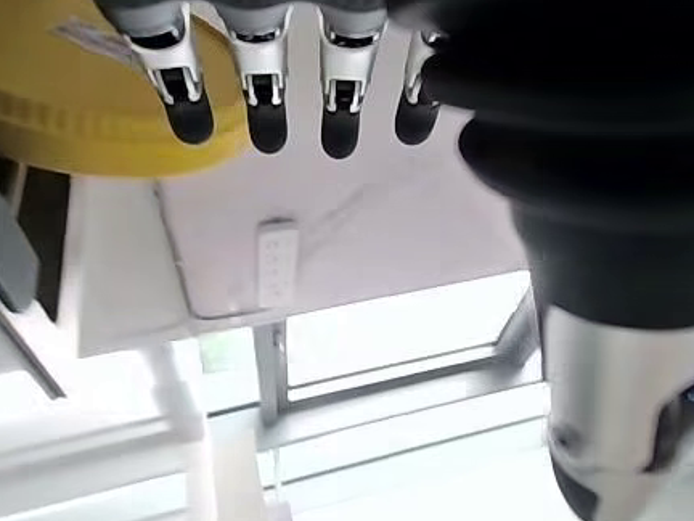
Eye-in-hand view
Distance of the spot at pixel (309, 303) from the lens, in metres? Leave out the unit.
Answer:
1.020
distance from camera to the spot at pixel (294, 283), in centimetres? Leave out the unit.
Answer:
95.4
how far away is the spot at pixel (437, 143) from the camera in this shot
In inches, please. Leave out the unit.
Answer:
31.6
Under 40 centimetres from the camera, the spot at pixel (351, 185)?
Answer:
No
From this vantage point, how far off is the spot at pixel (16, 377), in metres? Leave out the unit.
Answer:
0.167
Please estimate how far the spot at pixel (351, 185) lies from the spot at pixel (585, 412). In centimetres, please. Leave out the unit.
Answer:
76.0
